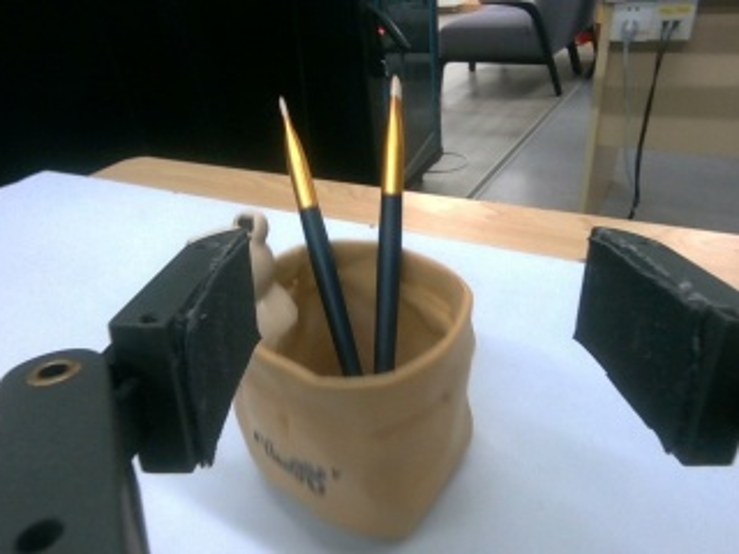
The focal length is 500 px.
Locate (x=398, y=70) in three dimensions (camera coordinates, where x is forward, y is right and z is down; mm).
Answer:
(1658, 97, -685)

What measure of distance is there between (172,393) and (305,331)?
0.378 ft

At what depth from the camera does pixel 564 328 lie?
0.810 ft

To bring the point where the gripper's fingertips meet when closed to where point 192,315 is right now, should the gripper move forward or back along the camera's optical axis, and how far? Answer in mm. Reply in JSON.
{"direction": "back", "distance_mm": 40}

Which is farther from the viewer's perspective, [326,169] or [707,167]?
[707,167]

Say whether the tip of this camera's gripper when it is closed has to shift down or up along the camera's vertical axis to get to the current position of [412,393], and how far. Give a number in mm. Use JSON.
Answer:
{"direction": "down", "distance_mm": 24}

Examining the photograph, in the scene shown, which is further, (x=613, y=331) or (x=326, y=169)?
(x=326, y=169)

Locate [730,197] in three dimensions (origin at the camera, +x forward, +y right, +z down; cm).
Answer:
(174.6, 129.2, -28.5)

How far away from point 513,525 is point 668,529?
1.94 inches

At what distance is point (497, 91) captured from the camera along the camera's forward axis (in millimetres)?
3305

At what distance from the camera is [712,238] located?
0.332 metres

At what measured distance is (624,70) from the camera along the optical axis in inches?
49.02

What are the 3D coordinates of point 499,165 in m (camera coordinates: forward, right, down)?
(2.224, 0.583, -0.500)

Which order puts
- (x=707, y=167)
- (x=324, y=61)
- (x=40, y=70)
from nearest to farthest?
(x=40, y=70)
(x=324, y=61)
(x=707, y=167)

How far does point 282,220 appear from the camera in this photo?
381 millimetres

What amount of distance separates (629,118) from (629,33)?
21.0cm

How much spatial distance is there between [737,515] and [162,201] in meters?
0.428

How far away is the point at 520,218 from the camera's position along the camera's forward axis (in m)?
0.385

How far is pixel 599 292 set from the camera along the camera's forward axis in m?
0.098

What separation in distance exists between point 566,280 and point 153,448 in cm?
25.1

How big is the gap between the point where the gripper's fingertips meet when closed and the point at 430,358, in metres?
0.023

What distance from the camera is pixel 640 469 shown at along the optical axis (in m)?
0.179

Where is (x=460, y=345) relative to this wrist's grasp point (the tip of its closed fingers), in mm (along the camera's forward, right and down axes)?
(28, 14, 13)

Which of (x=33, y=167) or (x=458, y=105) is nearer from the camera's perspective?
(x=33, y=167)

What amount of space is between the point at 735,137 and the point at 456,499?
140.7cm

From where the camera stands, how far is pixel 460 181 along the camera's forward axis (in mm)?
2125

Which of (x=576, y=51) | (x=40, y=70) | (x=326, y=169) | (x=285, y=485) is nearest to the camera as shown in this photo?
(x=285, y=485)
